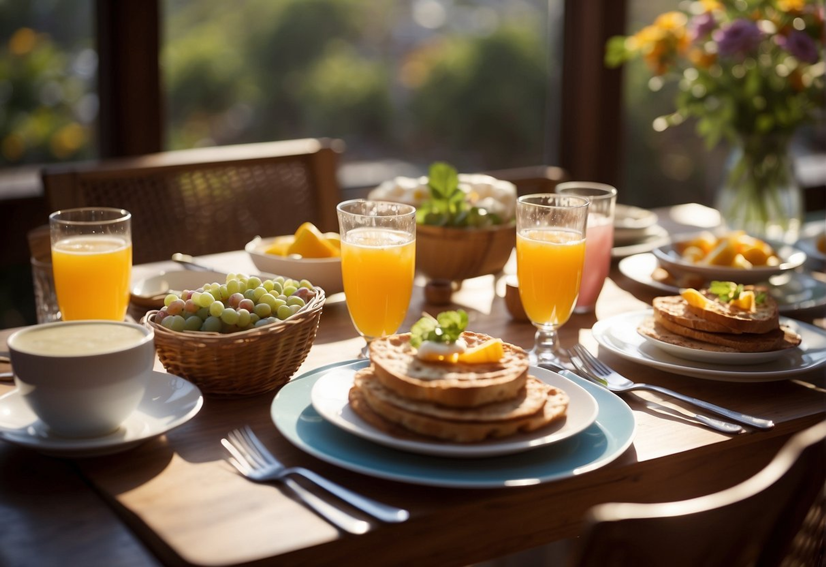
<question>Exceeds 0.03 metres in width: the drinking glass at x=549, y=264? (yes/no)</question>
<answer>yes</answer>
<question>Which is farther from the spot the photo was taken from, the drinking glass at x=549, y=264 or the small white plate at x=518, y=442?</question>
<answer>I'd go with the drinking glass.</answer>
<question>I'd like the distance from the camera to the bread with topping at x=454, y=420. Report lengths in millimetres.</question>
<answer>About 959 millimetres from the camera.</answer>
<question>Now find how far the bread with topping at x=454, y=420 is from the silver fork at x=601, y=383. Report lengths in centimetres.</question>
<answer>Straight line: 22.4 centimetres.</answer>
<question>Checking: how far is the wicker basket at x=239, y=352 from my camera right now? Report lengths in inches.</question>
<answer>Somewhere near 42.0 inches.</answer>
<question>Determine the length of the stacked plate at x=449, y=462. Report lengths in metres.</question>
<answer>0.256 metres or so.</answer>
